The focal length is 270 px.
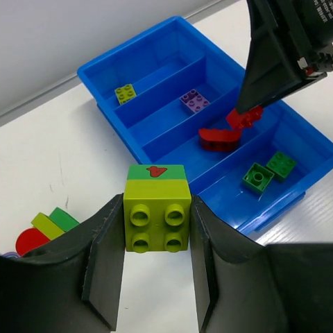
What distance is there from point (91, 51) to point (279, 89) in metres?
0.430

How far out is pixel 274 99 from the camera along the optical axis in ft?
1.055

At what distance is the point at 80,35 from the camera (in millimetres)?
528

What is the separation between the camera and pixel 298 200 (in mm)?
372

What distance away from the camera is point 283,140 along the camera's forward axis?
0.379 meters

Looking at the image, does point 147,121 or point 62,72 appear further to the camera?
point 62,72

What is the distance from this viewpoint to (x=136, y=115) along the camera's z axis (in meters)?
0.446

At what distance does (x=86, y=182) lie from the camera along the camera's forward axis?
0.430 metres

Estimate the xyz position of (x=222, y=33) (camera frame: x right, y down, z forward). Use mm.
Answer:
(114, -269, 543)

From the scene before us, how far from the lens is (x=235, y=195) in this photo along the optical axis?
0.385m

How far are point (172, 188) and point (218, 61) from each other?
1.107 feet

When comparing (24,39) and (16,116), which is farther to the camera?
(16,116)

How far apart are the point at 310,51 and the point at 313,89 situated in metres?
0.246

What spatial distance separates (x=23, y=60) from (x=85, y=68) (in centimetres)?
16.4

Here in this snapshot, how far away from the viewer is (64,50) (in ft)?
1.747

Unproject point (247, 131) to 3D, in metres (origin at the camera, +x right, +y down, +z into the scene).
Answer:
(0.128, -0.055, 0.423)

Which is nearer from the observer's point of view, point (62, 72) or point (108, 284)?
point (108, 284)
